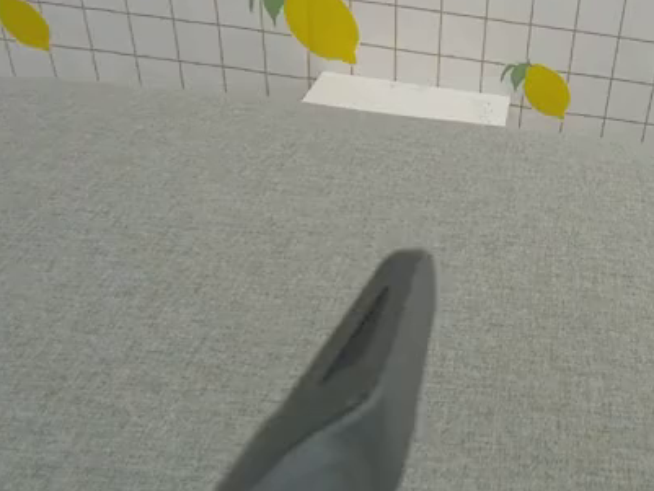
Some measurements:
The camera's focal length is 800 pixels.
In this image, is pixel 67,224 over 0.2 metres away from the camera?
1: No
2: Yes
2
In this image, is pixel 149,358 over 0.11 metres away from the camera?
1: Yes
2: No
1
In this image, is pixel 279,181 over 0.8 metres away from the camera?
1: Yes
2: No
2
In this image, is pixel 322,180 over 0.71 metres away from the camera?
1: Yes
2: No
2
